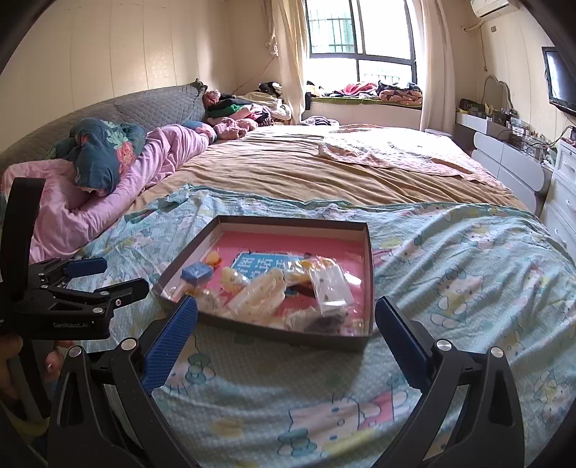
Question: How far does pixel (321, 419) lie from the point of view of this shot?
Options: 5 cm | 9 cm | 16 cm | 3 cm
Answer: 16 cm

Question: Tell me the distance between pixel (255, 80) and pixel (260, 379).
Options: 579 cm | 88 cm | 165 cm | 309 cm
Answer: 309 cm

Question: How much more remote from the camera is pixel (238, 201) than pixel (260, 379)?
Options: 25 cm | 37 cm
Answer: 37 cm

Question: From the camera, how far is pixel (395, 376)?
Options: 40 cm | 18 cm
Answer: 18 cm

